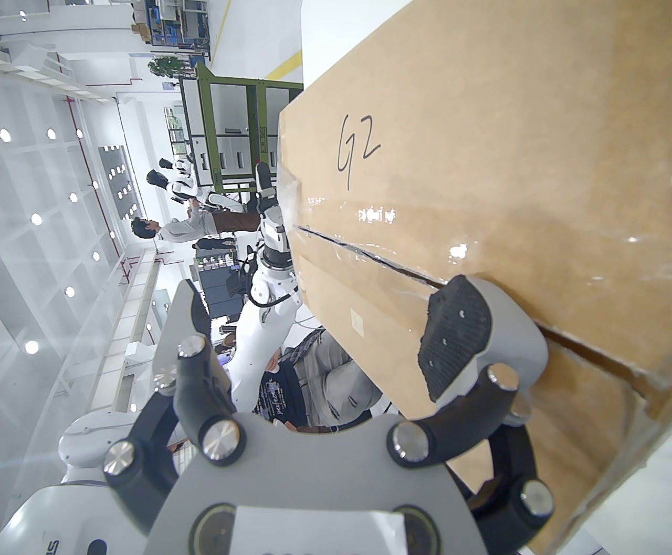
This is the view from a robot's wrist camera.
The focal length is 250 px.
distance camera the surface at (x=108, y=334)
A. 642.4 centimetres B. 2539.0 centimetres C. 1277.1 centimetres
A
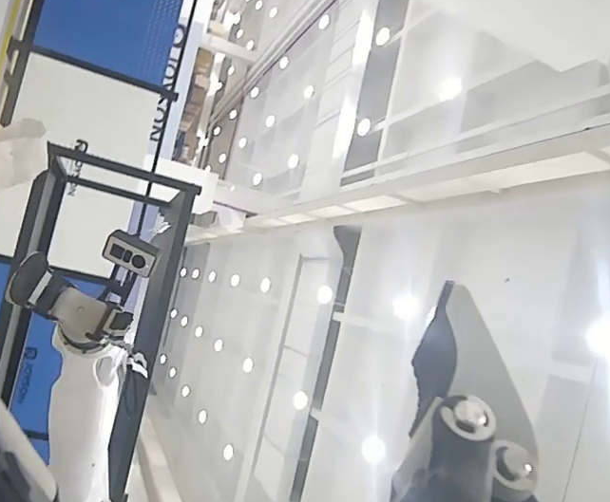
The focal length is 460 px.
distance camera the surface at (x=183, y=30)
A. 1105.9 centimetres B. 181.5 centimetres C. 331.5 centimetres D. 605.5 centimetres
C
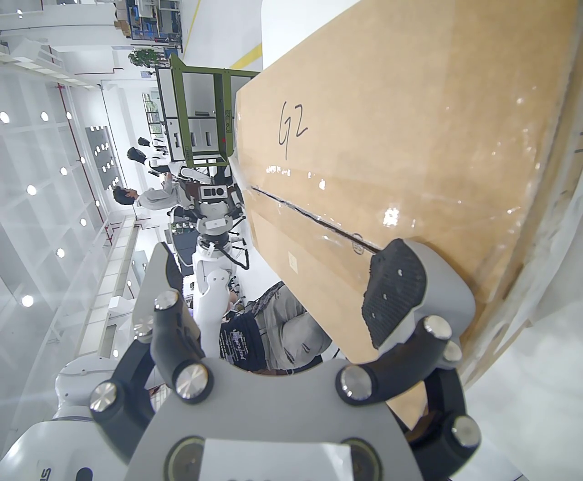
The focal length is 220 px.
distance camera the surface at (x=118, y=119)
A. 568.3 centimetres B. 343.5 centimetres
A
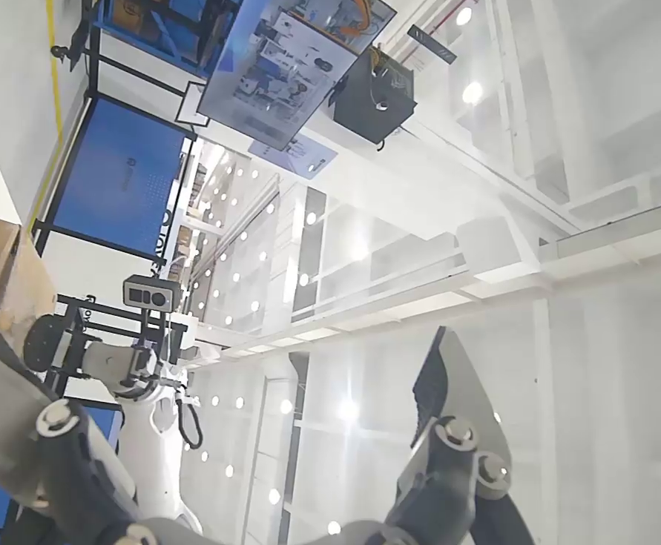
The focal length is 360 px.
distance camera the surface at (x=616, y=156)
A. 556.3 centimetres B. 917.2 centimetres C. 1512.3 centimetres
A
